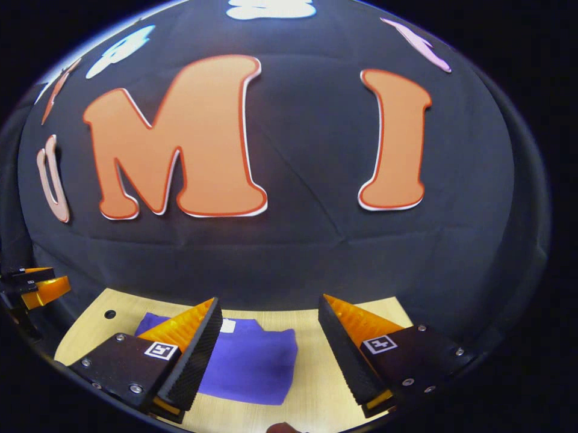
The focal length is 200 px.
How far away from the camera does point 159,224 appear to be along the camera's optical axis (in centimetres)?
32.6

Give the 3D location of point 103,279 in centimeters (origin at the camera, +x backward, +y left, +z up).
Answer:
(-42.1, 66.8, -26.6)

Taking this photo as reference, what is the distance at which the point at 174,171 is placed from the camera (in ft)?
0.893

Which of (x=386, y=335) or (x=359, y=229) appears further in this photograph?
(x=359, y=229)

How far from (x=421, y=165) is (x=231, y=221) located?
1.335ft

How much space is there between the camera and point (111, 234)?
322 millimetres

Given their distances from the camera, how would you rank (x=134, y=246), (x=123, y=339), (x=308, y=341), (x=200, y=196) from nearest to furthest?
(x=123, y=339)
(x=200, y=196)
(x=134, y=246)
(x=308, y=341)

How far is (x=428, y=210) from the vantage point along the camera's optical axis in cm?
38.3

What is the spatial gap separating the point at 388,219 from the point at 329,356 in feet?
1.314

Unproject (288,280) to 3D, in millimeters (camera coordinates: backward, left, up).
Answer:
(-448, -3, -176)

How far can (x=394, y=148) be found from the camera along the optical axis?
303 mm

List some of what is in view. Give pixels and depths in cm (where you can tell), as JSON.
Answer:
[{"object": "table", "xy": [333, 385]}, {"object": "small white tag", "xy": [229, 325], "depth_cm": 44.0}, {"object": "garment", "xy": [249, 366], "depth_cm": 31.8}]

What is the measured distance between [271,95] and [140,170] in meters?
0.264

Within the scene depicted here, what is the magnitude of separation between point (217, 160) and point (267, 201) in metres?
0.114

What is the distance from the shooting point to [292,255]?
15.87 inches

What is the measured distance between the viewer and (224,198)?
313 mm

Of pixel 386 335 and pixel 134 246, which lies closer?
pixel 386 335

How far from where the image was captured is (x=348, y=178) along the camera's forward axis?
1.066 ft
